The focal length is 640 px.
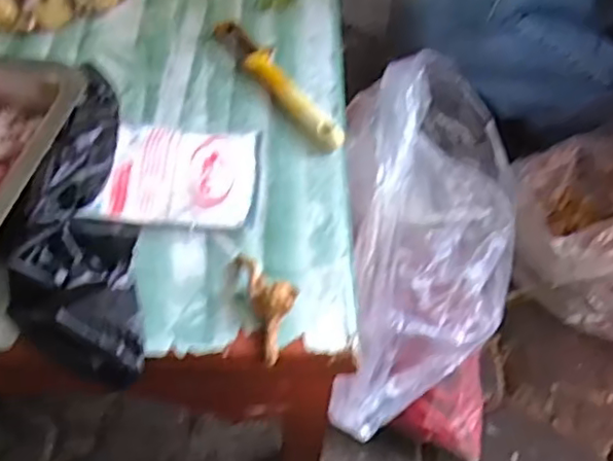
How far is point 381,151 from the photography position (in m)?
0.526

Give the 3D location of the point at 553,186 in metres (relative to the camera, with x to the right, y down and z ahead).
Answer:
(0.339, -0.060, 0.881)

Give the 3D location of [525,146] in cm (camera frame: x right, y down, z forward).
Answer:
(30.5, -11.7, 89.5)

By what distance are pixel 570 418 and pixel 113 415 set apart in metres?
0.507

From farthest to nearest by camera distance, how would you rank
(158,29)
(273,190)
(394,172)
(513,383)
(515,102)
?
(515,102) → (513,383) → (158,29) → (394,172) → (273,190)

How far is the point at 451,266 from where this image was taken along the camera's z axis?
662 mm

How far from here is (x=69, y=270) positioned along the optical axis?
15.18 inches

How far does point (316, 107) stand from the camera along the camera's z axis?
0.505 m

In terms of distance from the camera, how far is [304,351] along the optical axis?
38.7 cm

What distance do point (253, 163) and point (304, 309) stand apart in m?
0.124

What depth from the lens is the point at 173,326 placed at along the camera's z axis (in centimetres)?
39.2

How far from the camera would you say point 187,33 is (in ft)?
1.866

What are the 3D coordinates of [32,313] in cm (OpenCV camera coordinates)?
(-16.1, 4.9, 37.8)

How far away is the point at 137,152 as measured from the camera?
0.448m

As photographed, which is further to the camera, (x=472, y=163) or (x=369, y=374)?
(x=472, y=163)

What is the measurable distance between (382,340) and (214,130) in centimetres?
22.1

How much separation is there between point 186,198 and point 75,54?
0.636ft

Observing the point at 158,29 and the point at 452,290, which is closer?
the point at 158,29

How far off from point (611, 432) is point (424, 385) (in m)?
0.254

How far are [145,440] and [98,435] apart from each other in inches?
2.22

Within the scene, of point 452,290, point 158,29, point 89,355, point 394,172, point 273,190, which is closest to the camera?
point 89,355

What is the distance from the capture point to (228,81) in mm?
530

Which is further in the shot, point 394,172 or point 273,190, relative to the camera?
point 394,172
